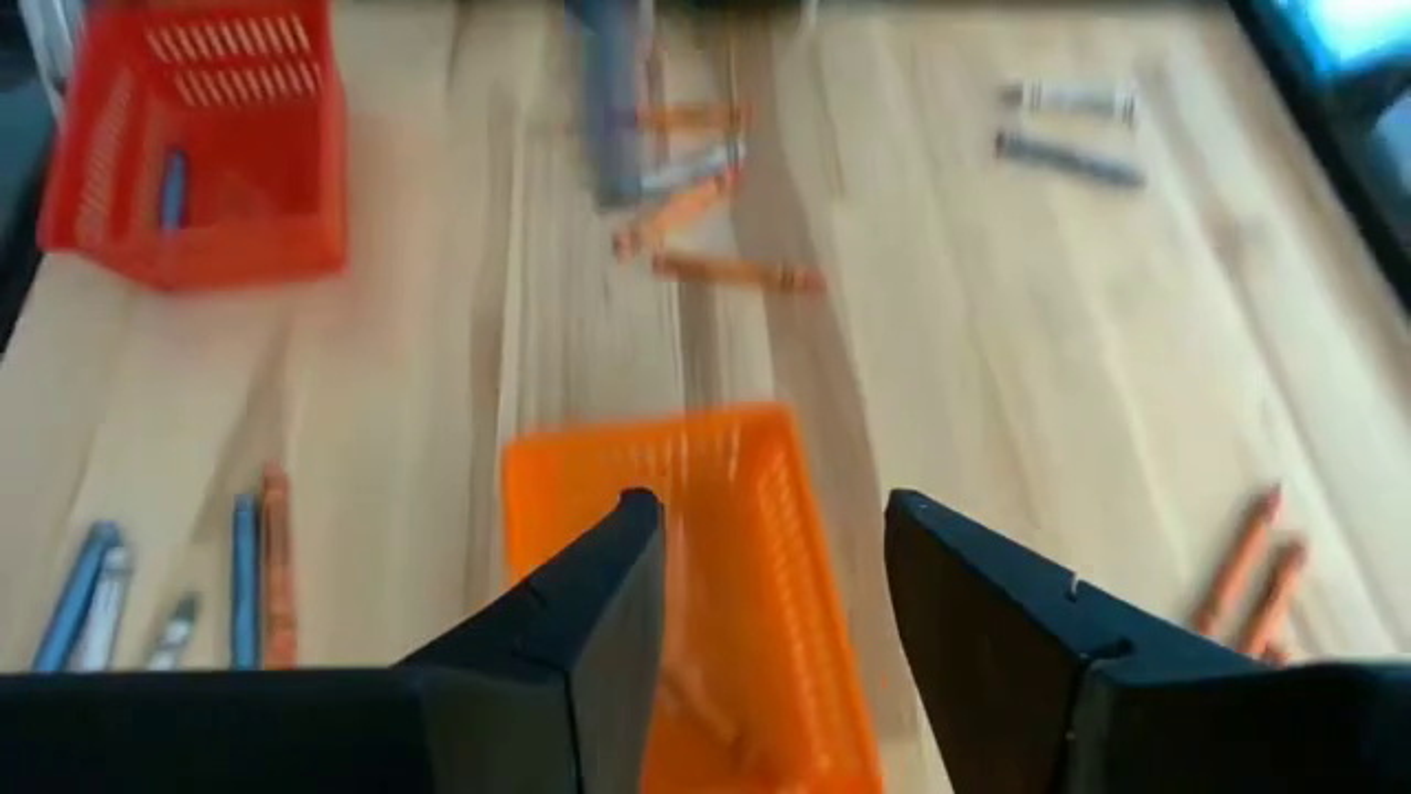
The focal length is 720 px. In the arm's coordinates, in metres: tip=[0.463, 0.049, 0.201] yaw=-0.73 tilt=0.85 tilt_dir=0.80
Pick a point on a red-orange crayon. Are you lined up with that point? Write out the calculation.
Red-orange crayon: at (702, 711)
Going straight down, the gripper lands at: (722, 681)
Offset right in the image ≈ -0.008 m
Offset up in the image ≈ -0.012 m
Image right, in the arm's axes = (cos(yaw), sin(yaw)) = (cos(-0.73), sin(-0.73)) = (0.745, -0.667)
Image up, in the arm's axes = (-sin(yaw), cos(yaw)) = (0.667, 0.745)
Move = offset right · image right + offset up · image up = -0.008 · (0.745, -0.667) + (-0.012) · (0.667, 0.745) = (-0.014, -0.004) m
New position = tip + move = (0.463, 0.049) + (-0.014, -0.004) = (0.449, 0.045) m
Distance to move = √((-0.014)² + (-0.004)²) = 0.015 m
Lined up (within 0.02 m)? 0.015 < 0.02, so yes
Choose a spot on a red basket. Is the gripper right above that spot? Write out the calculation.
Red basket: at (201, 133)
Going straight down, the gripper lands at: (722, 681)
Offset right in the image ≈ -0.291 m
Offset up in the image ≈ 0.278 m
Image right, in the arm's axes = (cos(yaw), sin(yaw)) = (cos(-0.73), sin(-0.73)) = (0.745, -0.667)
Image up, in the arm's axes = (-sin(yaw), cos(yaw)) = (0.667, 0.745)
Move = offset right · image right + offset up · image up = -0.291 · (0.745, -0.667) + 0.278 · (0.667, 0.745) = (-0.031, 0.401) m
New position = tip + move = (0.463, 0.049) + (-0.031, 0.401) = (0.432, 0.450) m
Distance to move = √((-0.031)² + 0.401²) = 0.402 m
Lined up (within 0.02 m)? 0.402 ≥ 0.02, so no
